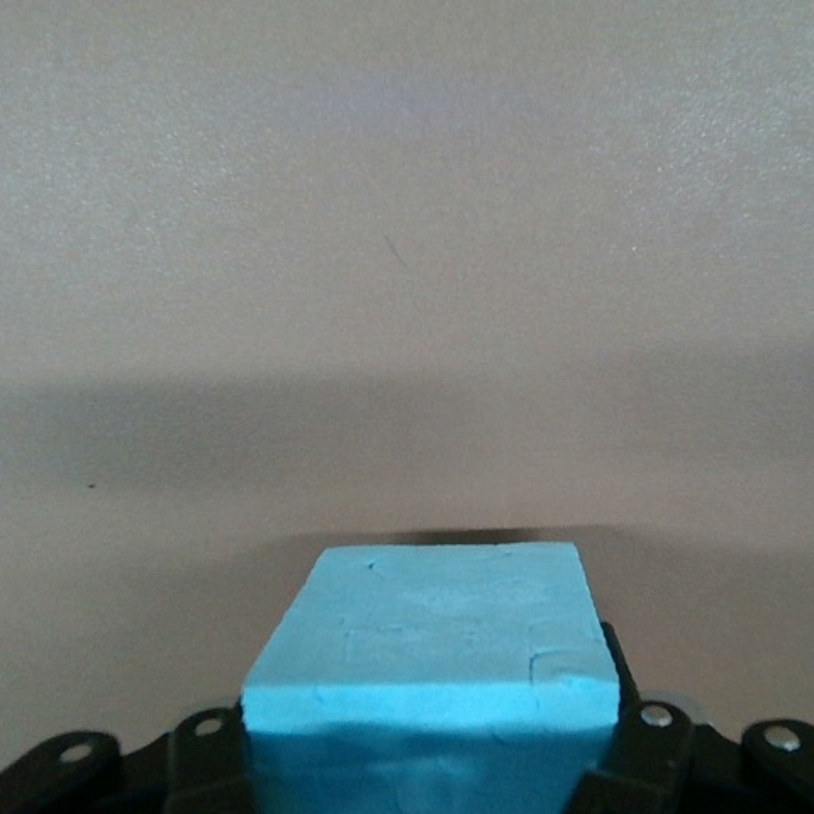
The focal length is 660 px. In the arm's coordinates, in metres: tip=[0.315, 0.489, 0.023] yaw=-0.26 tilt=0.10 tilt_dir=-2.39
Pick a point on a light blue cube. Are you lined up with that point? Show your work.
Light blue cube: pixel (429, 689)
Where the gripper would land: (460, 597)
Error right in the image: about 0.003 m
Error up in the image: about 0.027 m, after correcting for the viewing angle (in raw pixels, the point is below the landing spot)
Image right, in the arm's axes = (cos(yaw), sin(yaw)) = (cos(-0.26), sin(-0.26)) = (0.966, -0.257)
Image up, in the arm's axes = (-sin(yaw), cos(yaw)) = (0.257, 0.966)
Move = error right * image right + error up * image up = 0.003 * (0.966, -0.257) + 0.027 * (0.257, 0.966) = (0.010, 0.025) m
Target = tip + move = (0.315, 0.489) + (0.010, 0.025) = (0.325, 0.514) m
Distance to move = sqrt(0.010^2 + 0.025^2) = 0.027 m
Lined up (within 0.02 m)? 0.027 >= 0.02, so no
